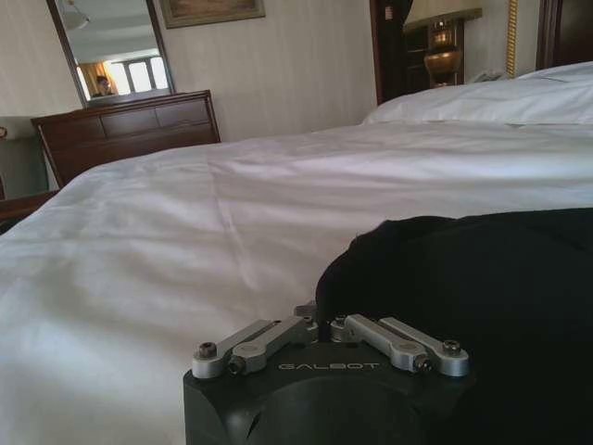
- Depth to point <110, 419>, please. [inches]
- Approximately 7.1 in.
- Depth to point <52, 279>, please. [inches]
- Approximately 13.7 in.
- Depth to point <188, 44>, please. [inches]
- Approximately 114.7 in.
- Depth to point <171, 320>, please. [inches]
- Approximately 9.6 in.
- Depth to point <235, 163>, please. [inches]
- Approximately 31.1 in.
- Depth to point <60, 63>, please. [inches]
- Approximately 106.1 in.
